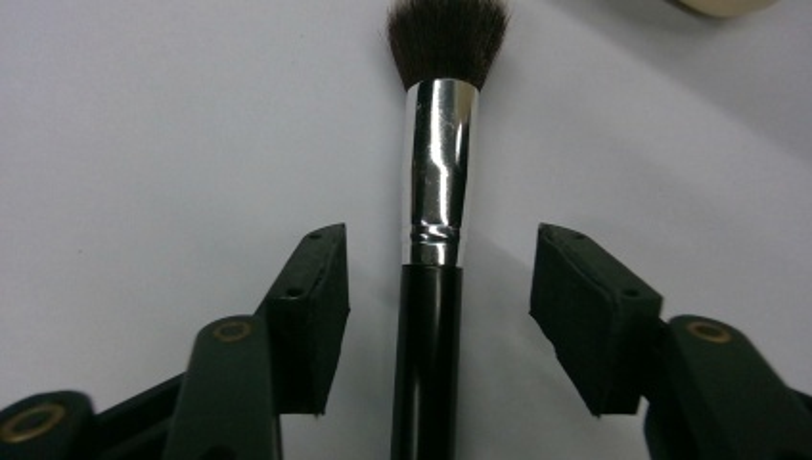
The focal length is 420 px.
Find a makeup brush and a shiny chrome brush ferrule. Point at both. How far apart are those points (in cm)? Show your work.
Makeup brush: pixel (447, 33), depth ≈ 11.1 cm
Shiny chrome brush ferrule: pixel (441, 100), depth ≈ 11.2 cm
Difference in the image plane ≈ 1.8 cm
Depth difference = 11.2 − 11.1 = 0.1 cm
Distance = √(difference in the image plane² + depth difference²) = √(1.8² + 0.1²) = 1.8 cm
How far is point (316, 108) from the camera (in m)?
0.13
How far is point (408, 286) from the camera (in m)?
0.11
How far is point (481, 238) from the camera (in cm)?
12.4
